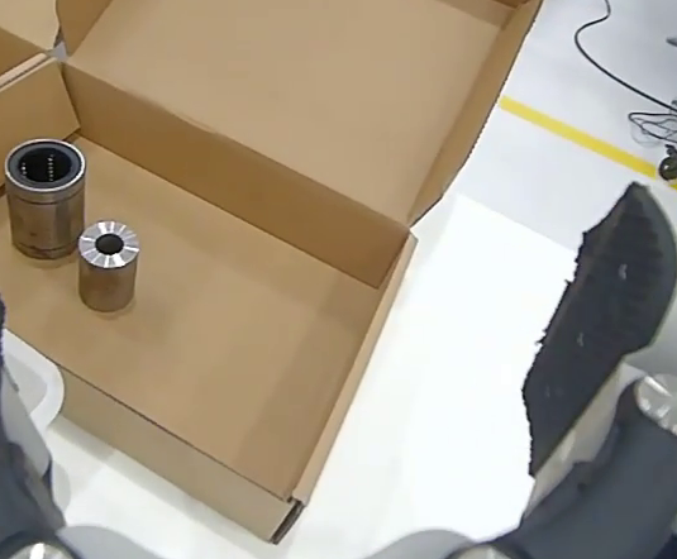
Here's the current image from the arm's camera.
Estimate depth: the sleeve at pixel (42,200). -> Around 37.1 cm.
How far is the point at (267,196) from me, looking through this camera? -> That's 46.6 cm.
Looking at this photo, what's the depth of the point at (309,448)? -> Close to 39.5 cm.
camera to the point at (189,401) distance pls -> Close to 39.1 cm.
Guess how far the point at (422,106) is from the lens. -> Looks like 45.0 cm.
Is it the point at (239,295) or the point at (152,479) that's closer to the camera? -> The point at (152,479) sits closer.
